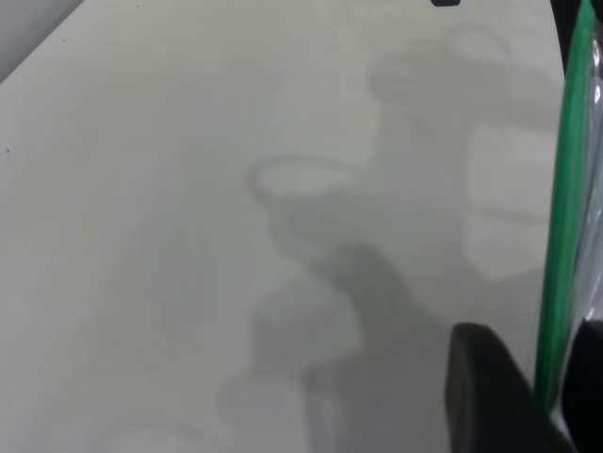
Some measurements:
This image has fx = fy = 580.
quick q: the spot at pixel (302, 397) under 10 centimetres from the cam? Return a boolean.
Answer:
false
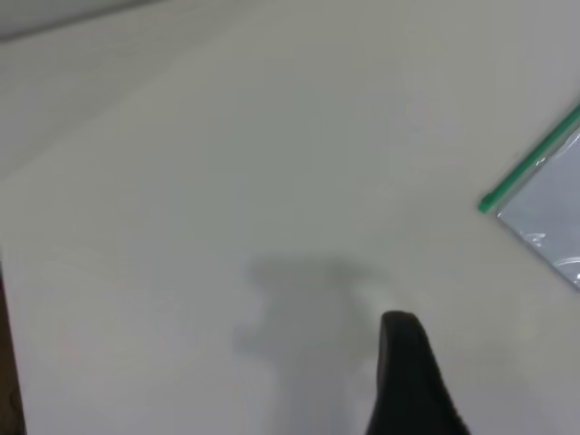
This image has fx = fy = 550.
quick q: the spot at pixel (523, 125) under 100 centimetres from the cam? Return a boolean.
Answer:
true
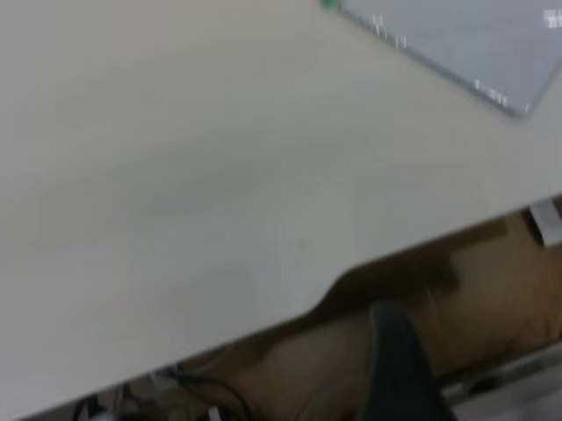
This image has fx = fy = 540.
quick q: the spot at pixel (231, 191) under 80 centimetres from the cam? Return a boolean.
Answer:
true
